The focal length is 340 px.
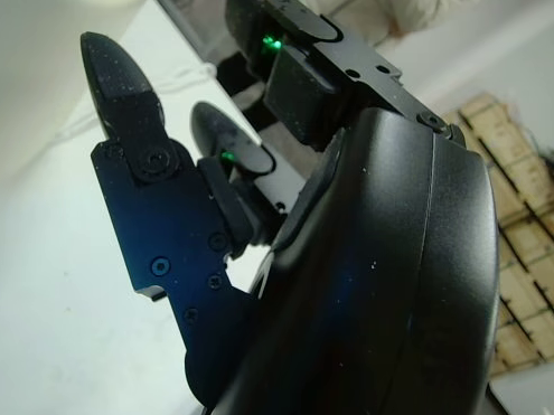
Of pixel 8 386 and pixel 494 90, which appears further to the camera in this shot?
pixel 494 90

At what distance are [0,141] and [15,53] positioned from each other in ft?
0.22

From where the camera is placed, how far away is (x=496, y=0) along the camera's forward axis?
3017mm

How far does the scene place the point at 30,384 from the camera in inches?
7.43

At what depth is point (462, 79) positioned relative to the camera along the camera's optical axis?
315.8 centimetres

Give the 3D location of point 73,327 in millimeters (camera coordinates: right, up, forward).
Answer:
(-135, -79, 221)

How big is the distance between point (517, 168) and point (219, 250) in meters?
3.61

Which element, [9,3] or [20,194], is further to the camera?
[20,194]

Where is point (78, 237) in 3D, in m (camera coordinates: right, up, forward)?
(-0.151, -0.023, 0.252)

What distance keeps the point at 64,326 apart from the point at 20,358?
0.03 metres

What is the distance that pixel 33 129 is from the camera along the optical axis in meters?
0.19

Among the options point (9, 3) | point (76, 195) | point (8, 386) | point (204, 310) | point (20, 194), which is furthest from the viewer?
point (76, 195)

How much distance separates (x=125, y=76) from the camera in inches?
3.28

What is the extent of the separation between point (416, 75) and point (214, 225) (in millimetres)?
3801

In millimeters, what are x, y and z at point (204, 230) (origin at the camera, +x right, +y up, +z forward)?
(-16, -5, 76)

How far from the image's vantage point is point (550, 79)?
2.92m

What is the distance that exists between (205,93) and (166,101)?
105 millimetres

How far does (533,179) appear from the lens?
297.6cm

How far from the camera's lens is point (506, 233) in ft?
10.08

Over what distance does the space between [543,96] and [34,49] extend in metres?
3.81

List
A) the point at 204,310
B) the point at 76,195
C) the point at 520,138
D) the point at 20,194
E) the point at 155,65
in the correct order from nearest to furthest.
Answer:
1. the point at 204,310
2. the point at 20,194
3. the point at 76,195
4. the point at 155,65
5. the point at 520,138

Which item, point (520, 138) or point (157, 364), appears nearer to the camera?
point (157, 364)

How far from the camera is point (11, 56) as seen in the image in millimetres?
142
